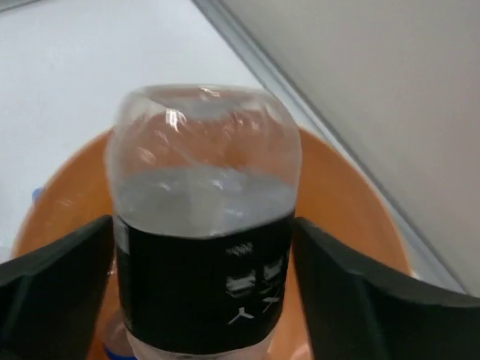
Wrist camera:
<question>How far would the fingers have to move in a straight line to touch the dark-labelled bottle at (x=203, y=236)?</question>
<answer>about 0.033 m</answer>
